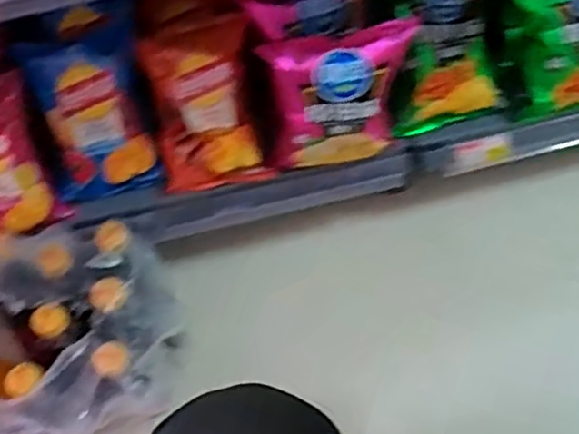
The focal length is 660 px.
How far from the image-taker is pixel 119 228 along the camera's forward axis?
703 mm

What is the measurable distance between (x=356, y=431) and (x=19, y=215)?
52.8 centimetres

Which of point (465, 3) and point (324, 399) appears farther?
point (324, 399)

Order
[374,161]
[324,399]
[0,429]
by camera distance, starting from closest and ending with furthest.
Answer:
1. [0,429]
2. [374,161]
3. [324,399]

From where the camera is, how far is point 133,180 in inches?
30.47

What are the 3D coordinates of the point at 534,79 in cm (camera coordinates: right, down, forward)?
(29.9, -16.9, 80.4)

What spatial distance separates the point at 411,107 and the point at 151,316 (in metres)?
0.394

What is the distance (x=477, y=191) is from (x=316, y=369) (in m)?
0.345

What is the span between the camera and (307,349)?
94.3 centimetres

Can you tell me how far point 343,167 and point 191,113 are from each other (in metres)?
0.199

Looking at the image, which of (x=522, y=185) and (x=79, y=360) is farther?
(x=522, y=185)

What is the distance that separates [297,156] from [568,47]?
340 millimetres

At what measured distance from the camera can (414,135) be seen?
83.1 centimetres

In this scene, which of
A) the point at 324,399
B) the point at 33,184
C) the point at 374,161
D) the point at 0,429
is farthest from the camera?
the point at 324,399

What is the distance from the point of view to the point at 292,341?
3.099 feet

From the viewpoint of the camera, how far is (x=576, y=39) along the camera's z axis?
0.750 m

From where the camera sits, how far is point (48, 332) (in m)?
0.649

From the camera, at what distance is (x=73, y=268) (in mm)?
683

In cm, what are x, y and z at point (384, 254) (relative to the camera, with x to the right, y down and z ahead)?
(13.7, 5.4, 94.5)

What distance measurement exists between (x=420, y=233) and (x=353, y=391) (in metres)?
0.244

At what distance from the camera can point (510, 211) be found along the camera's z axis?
1019mm

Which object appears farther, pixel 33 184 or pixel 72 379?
pixel 33 184

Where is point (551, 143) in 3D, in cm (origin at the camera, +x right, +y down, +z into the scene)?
(35.7, -10.0, 89.5)
